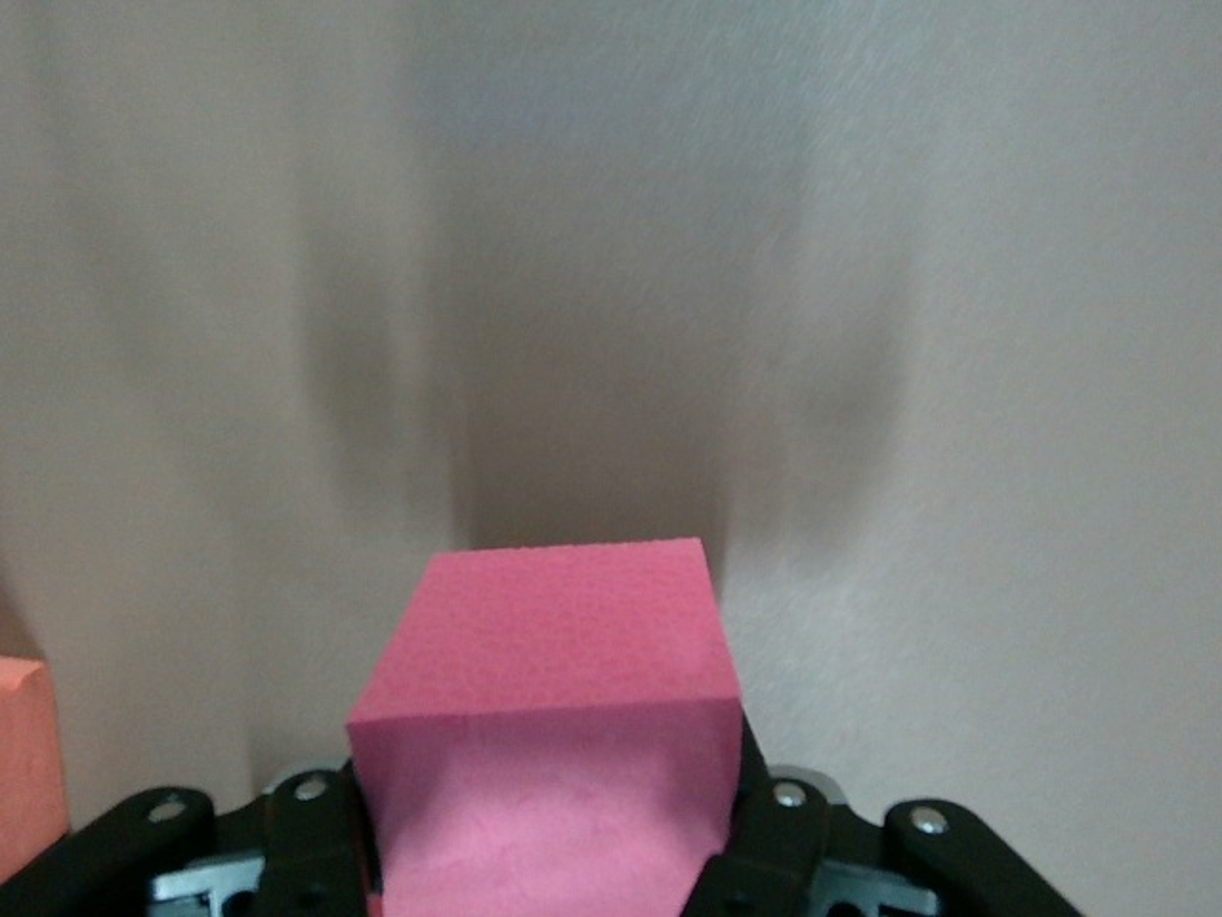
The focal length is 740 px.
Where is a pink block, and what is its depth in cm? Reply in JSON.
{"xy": [545, 725], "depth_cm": 11.0}
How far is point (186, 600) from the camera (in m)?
0.210
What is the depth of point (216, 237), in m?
0.187
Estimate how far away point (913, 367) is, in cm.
17.1
